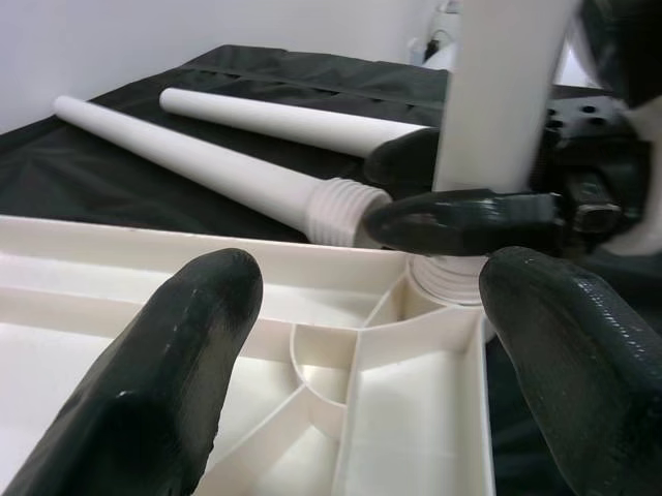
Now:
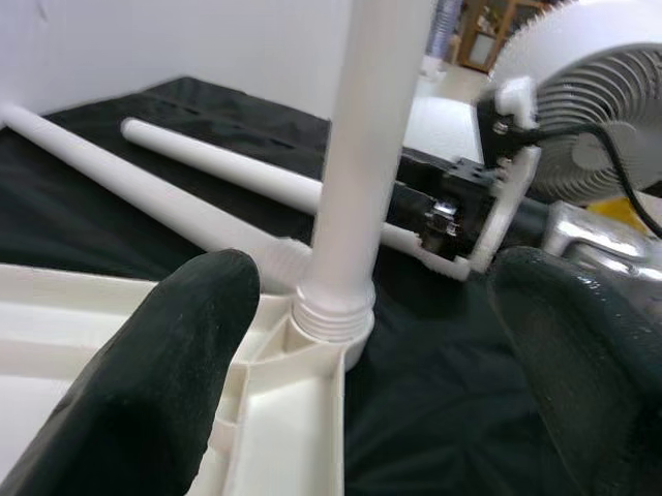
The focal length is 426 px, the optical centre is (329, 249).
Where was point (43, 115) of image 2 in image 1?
[89, 99]
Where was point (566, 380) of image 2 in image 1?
on the gripper
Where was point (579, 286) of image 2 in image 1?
on the gripper
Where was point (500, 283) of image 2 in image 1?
on the gripper
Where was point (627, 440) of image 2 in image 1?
on the gripper
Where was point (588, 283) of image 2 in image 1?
on the gripper
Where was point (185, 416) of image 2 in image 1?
on the gripper
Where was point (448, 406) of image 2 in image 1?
hidden
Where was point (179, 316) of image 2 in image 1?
on the gripper
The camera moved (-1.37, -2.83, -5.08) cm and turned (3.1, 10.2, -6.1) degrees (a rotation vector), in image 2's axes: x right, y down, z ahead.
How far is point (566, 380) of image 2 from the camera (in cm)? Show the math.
Match in image 1: it moves with the camera, so can't triangulate
Estimated depth ≈ 7.1 cm
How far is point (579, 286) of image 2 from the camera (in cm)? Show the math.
Match in image 1: it moves with the camera, so can't triangulate
Estimated depth ≈ 7.4 cm
